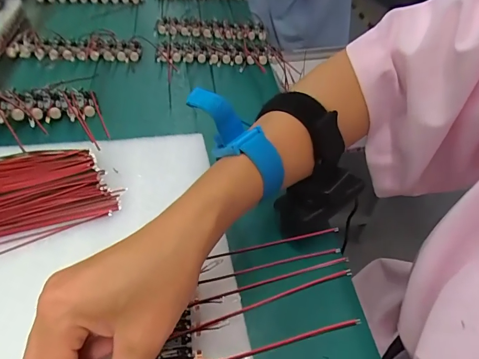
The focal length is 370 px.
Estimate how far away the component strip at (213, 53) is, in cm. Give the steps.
Endpoints: (155, 53), (272, 56)
Actual size ≈ 15.3 cm
Apparent size = √((272 - 155)² + (56 - 53)²) = 117 px
Distance = focal length · actual size / apparent size = 370 · 15.3 / 117 = 48.4 cm
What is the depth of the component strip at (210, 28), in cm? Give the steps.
Endpoints: (155, 24), (267, 33)
Actual size ≈ 16.2 cm
Apparent size = √((267 - 155)² + (33 - 24)²) = 112 px
Distance = focal length · actual size / apparent size = 370 · 16.2 / 112 = 53.5 cm
